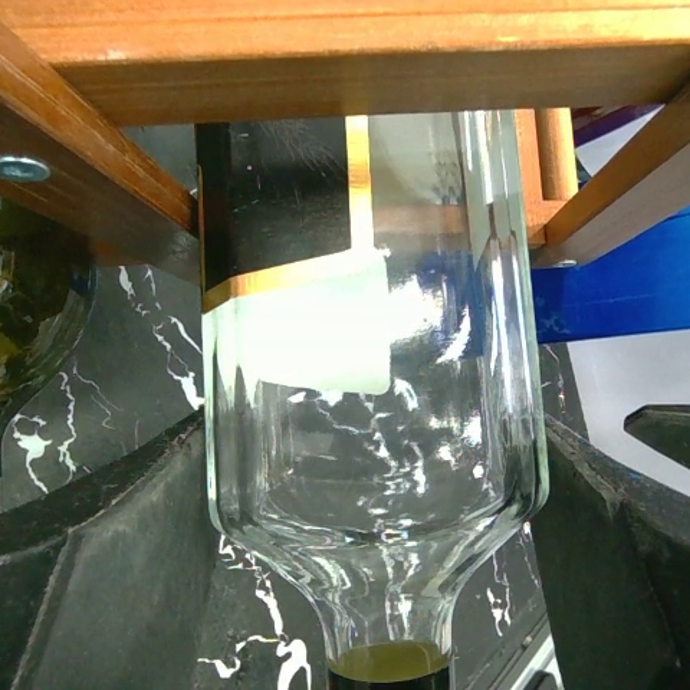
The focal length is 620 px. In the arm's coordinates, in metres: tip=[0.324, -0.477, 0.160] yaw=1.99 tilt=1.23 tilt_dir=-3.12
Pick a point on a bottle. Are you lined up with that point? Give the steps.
Bottle: pixel (378, 444)
Where the gripper would land if it went straight down: (116, 438)
Gap right in the image ~ -0.031 m, ignoring height (the point only appears right of the landing spot because of the viewpoint)
Gap up in the image ~ -0.006 m
Image right, in the arm's axes = (cos(yaw), sin(yaw)) = (cos(1.99), sin(1.99)) = (-0.407, 0.913)
Image up, in the arm's axes = (-sin(yaw), cos(yaw)) = (-0.913, -0.407)
Move = gap right * image right + gap up * image up = -0.031 * (-0.407, 0.913) + (-0.006) * (-0.913, -0.407) = (0.018, -0.026) m
New position = tip + move = (0.324, -0.477) + (0.018, -0.026) = (0.342, -0.503) m
Distance to move = sqrt(0.018**2 + (-0.026)**2) = 0.032 m
Lined up (within 0.02 m)? 0.032 >= 0.02, so no
